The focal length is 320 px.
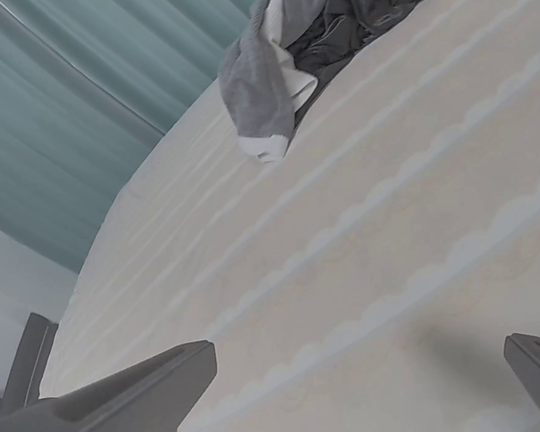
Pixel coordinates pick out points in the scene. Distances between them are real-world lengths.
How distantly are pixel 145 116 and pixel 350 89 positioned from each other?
1.669 m

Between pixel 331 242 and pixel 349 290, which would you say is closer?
pixel 349 290

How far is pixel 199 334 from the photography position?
30.3cm

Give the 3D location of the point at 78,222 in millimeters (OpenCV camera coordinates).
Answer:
(-1413, 68, 2257)

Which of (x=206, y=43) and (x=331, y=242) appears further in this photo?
(x=206, y=43)

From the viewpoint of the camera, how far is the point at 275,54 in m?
0.340

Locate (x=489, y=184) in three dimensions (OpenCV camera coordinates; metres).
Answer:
(0.116, -0.016, 0.142)

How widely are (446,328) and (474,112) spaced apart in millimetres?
139

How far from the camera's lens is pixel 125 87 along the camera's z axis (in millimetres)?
1616

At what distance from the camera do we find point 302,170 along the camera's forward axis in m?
0.305

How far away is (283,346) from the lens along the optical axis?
209mm

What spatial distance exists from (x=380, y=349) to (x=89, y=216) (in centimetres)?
247.2

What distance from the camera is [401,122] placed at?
22.4cm

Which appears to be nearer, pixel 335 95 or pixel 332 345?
pixel 332 345

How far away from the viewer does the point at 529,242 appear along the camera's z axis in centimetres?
11.2

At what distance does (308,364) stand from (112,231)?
3.643 ft

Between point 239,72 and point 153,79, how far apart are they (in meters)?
1.455

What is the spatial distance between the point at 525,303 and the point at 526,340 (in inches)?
1.72

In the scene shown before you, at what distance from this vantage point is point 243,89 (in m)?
0.371

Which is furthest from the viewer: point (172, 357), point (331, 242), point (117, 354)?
point (117, 354)

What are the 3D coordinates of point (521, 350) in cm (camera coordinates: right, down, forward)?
(6.9, 4.1, 6.9)

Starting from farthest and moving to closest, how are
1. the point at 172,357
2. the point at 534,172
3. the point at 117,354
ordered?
the point at 117,354
the point at 534,172
the point at 172,357

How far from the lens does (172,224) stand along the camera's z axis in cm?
54.8
